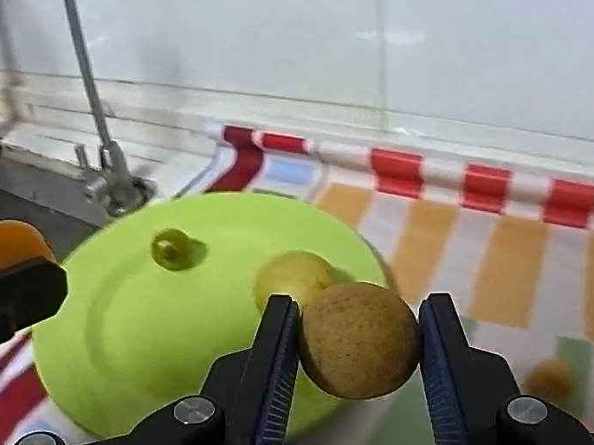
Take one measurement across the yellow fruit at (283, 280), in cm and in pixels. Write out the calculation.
Actual size ≈ 4.6 cm
Opposite edges: (254, 283), (336, 276)
Apparent size = sqrt((336 - 254)^2 + (283 - 276)^2) = 82 px
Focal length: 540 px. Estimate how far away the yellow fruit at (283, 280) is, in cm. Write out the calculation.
Distance from the camera = focal length * actual size / apparent size = 540 * 4.6 / 82 = 30.3 cm
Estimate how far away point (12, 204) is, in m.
0.469
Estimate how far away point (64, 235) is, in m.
0.424
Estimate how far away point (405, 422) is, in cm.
24.9
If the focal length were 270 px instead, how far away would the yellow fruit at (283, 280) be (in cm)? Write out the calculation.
Distance from the camera = focal length * actual size / apparent size = 270 * 4.6 / 82 = 15.1 cm
